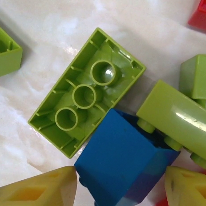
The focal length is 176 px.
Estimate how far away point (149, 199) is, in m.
0.117
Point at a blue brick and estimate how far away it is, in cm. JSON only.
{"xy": [120, 162], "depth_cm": 8.1}
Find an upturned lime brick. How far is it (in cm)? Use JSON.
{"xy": [86, 91], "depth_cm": 10.5}
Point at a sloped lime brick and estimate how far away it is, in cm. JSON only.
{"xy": [186, 122], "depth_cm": 7.4}
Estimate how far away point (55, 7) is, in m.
0.109
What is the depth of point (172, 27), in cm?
10.2
